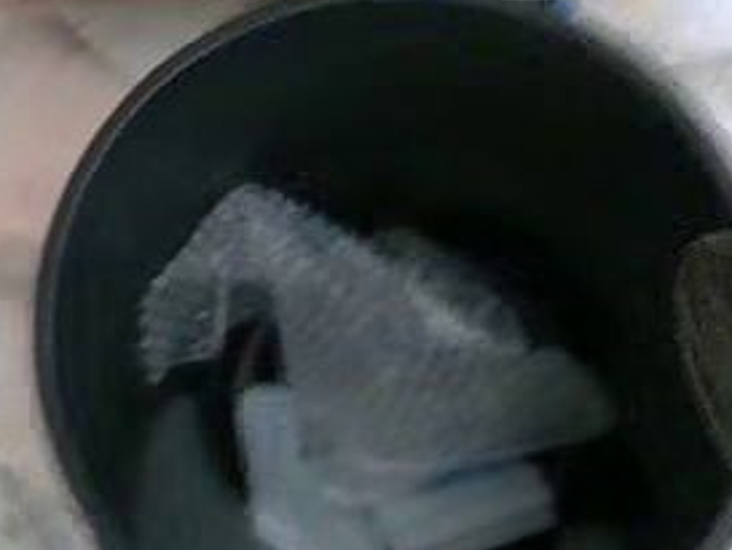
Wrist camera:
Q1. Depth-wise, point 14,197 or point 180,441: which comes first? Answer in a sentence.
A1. In the comparison between point 14,197 and point 180,441, the closer to the camera is point 180,441.

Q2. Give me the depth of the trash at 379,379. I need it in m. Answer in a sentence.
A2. The camera sees the trash at 379,379 at a depth of 0.590 m.

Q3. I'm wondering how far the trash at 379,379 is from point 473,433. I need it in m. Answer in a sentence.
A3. Going straight from point 473,433 to the trash at 379,379 covers 0.059 m.

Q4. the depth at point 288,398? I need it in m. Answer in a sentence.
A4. By my estimate, point 288,398 is 0.671 m from the camera.

